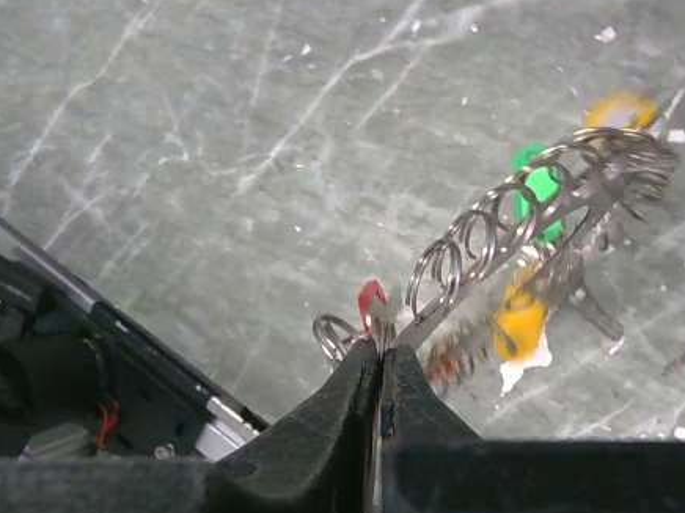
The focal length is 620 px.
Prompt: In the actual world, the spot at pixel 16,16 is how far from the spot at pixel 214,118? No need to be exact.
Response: 19 centimetres

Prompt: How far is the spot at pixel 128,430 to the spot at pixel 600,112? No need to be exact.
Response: 36 centimetres

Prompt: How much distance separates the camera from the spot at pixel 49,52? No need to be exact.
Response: 46 centimetres

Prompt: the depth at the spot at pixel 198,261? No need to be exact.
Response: 41 centimetres

